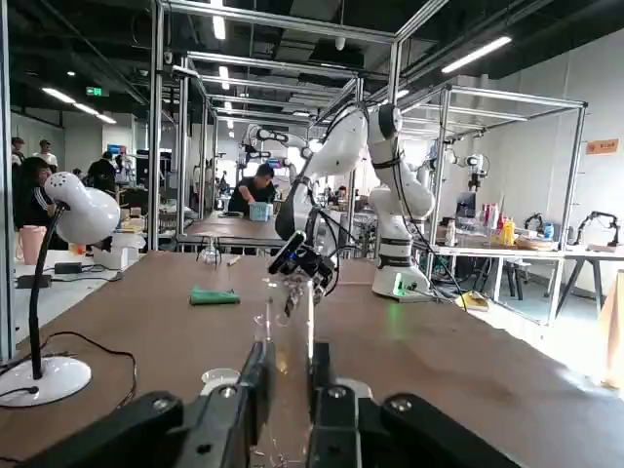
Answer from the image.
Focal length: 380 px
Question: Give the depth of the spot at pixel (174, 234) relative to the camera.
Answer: 2578 mm

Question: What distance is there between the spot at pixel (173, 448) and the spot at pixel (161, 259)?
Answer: 1741 mm

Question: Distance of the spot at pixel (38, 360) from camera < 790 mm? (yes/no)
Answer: yes

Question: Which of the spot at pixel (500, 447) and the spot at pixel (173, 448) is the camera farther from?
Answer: the spot at pixel (500, 447)

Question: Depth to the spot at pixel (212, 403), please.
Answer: 104 mm

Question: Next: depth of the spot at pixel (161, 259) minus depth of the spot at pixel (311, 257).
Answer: 976 mm

